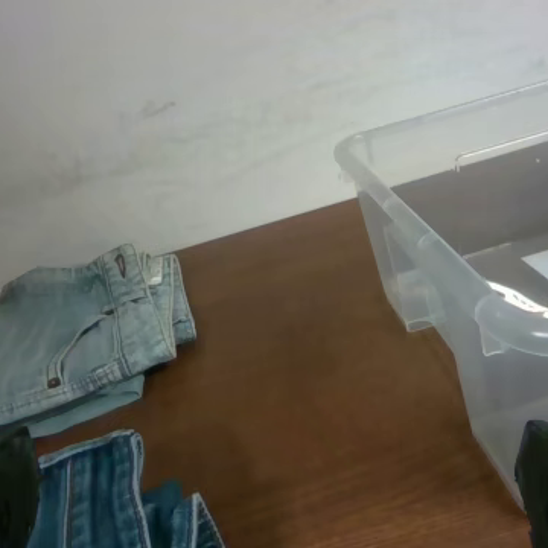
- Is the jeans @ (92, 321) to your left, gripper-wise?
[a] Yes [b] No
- [a] Yes
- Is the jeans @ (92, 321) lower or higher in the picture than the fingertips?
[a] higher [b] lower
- [a] higher
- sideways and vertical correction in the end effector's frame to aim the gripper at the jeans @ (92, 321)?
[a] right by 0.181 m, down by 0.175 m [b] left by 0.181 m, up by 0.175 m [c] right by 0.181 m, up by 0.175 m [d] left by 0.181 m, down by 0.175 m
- [d] left by 0.181 m, down by 0.175 m
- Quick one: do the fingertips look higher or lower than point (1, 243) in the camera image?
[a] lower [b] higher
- [a] lower
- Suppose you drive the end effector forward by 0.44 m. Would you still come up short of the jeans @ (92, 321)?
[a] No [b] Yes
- [a] No
